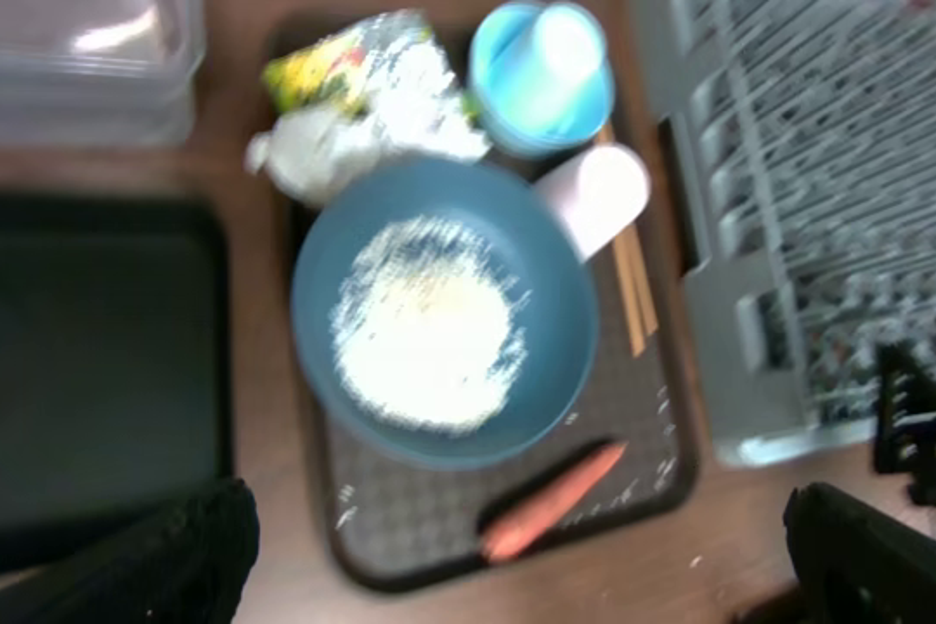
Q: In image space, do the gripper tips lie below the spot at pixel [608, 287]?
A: yes
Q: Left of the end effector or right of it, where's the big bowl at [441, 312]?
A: left
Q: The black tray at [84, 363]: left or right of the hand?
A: left
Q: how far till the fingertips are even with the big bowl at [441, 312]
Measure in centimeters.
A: 28.9
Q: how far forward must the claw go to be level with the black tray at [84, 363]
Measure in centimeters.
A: 19.3
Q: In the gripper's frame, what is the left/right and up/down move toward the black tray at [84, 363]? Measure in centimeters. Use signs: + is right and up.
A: -24.3, -8.9
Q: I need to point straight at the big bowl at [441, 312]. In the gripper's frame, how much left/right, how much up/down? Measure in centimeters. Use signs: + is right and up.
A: -5.8, -10.4
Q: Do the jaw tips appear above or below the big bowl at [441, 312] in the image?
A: below
